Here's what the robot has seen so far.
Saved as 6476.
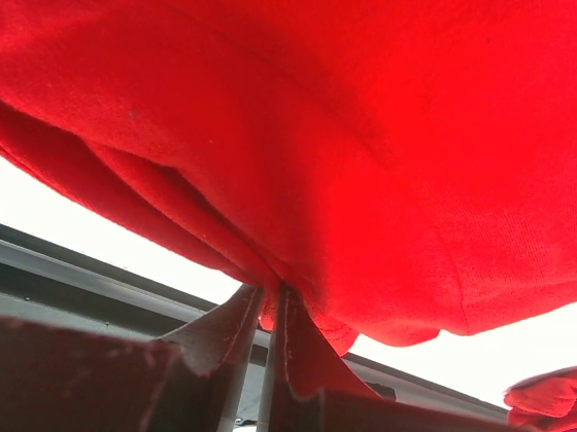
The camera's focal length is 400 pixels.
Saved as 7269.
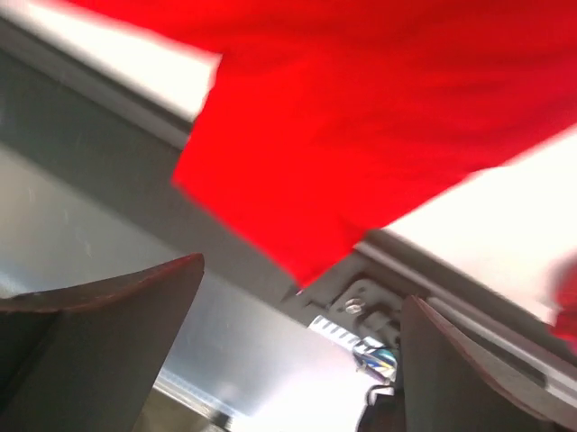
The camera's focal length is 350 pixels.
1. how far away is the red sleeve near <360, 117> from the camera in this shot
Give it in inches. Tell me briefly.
Maybe 9.1 inches.
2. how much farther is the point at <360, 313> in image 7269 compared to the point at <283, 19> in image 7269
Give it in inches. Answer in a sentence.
My estimate is 6.5 inches.
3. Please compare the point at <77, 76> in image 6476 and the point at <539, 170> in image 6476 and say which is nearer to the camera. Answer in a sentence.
The point at <77, 76> in image 6476 is the nearer one.
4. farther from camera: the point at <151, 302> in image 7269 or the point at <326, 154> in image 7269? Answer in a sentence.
I think the point at <326, 154> in image 7269.
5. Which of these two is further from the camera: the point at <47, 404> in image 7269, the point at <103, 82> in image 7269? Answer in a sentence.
The farther one is the point at <103, 82> in image 7269.
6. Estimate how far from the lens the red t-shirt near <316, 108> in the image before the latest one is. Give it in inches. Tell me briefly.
Maybe 3.7 inches.
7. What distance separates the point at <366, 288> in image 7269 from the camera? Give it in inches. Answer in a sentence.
The depth is 13.2 inches.
